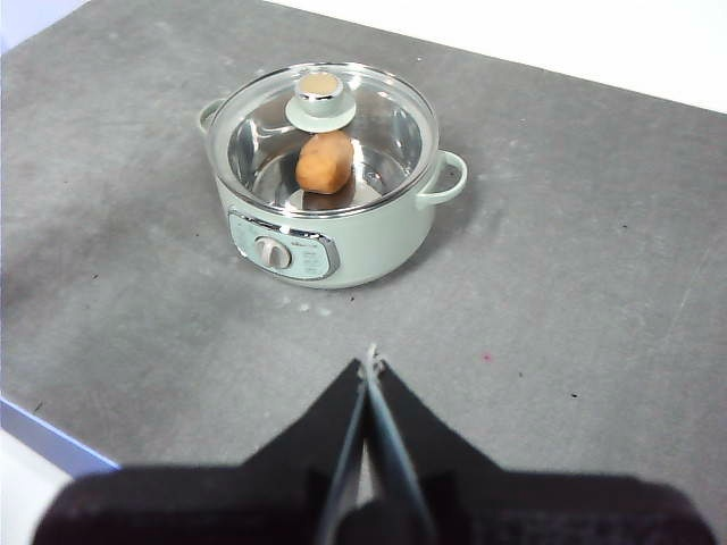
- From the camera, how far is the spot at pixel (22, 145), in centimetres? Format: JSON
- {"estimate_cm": 72.0}
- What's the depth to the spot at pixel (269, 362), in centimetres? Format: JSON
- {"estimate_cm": 52.7}
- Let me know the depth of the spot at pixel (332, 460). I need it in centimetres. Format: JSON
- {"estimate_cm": 8.2}
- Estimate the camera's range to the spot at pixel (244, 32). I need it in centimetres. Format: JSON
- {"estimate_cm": 88.7}
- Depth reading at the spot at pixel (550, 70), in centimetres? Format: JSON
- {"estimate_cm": 81.5}
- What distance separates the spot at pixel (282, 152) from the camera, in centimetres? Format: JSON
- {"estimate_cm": 62.1}
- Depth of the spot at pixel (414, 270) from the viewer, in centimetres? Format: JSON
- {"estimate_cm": 59.4}
